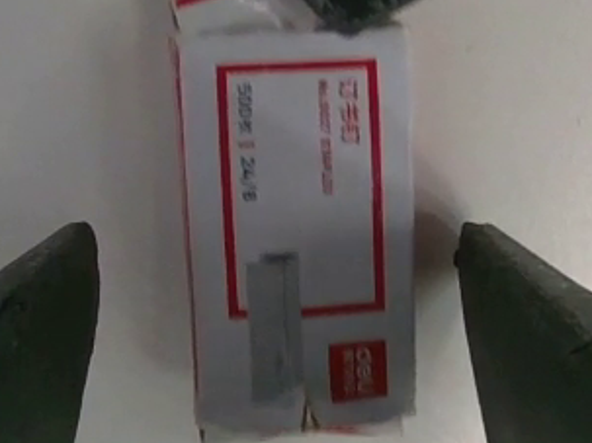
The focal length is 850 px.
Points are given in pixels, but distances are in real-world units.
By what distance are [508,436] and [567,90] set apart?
0.061m

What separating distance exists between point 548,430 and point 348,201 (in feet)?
0.169

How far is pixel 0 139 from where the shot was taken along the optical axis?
156 mm

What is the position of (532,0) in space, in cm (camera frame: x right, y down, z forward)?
(4.1, -3.8, 14.3)

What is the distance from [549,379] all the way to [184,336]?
7.9cm

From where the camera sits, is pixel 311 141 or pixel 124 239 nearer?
pixel 311 141

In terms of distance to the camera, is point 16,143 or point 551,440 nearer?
point 551,440

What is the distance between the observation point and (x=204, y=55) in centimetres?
13.3

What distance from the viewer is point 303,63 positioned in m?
0.135

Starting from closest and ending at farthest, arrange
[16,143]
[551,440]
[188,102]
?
[551,440] → [188,102] → [16,143]

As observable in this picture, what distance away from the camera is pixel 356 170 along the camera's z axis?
0.140 m

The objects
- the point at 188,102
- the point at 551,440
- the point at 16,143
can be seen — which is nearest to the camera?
the point at 551,440

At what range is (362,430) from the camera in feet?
0.506

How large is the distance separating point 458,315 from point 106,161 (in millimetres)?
71

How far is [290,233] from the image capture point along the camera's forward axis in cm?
14.0

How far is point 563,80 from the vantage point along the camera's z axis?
146mm

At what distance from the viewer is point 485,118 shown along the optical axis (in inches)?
5.83

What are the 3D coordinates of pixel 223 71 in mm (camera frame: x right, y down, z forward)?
(-12, -24, 134)

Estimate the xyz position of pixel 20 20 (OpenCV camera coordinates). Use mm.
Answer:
(-50, -37, 151)

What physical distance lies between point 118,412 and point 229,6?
0.081 m

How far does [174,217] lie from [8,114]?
36 millimetres

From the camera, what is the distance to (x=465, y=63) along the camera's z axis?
14.6 cm

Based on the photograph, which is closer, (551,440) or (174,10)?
(551,440)
